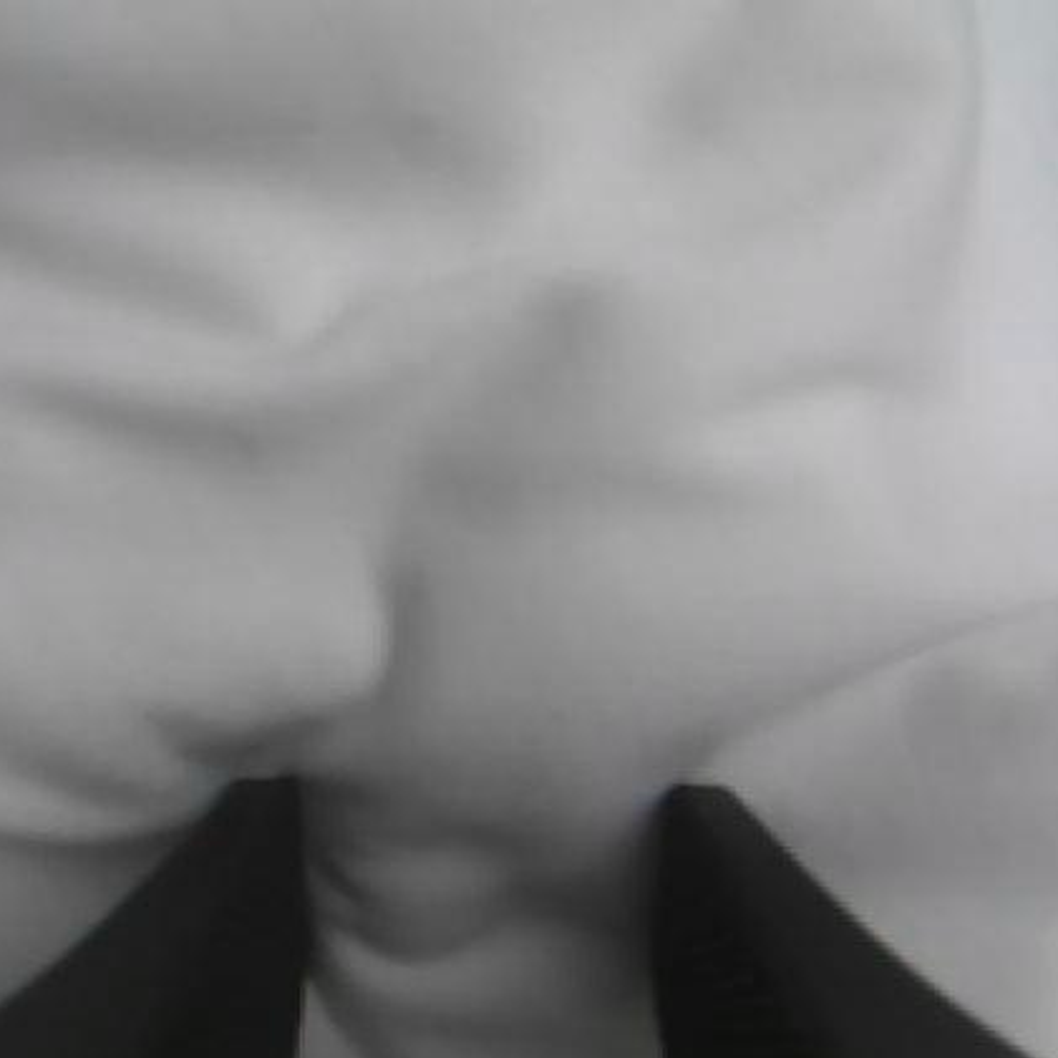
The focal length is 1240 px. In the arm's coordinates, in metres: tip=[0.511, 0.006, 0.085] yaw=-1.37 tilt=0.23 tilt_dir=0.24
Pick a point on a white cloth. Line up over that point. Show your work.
White cloth: pixel (502, 416)
Where the gripper would land: (481, 873)
Error right in the image ≈ 0.001 m
Error up in the image ≈ 0.045 m
Image right, in the arm's axes = (cos(yaw), sin(yaw)) = (cos(-1.37), sin(-1.37)) = (0.199, -0.980)
Image up, in the arm's axes = (-sin(yaw), cos(yaw)) = (0.980, 0.199)
Move = error right × image right + error up × image up = 0.001 × (0.199, -0.980) + 0.045 × (0.980, 0.199) = (0.044, 0.008) m
New position = tip + move = (0.511, 0.006) + (0.044, 0.008) = (0.555, 0.014) m
Distance to move = √(0.044² + 0.008²) = 0.045 m
Lined up before moving (within 0.02 m)? 0.045 ≥ 0.02, so no
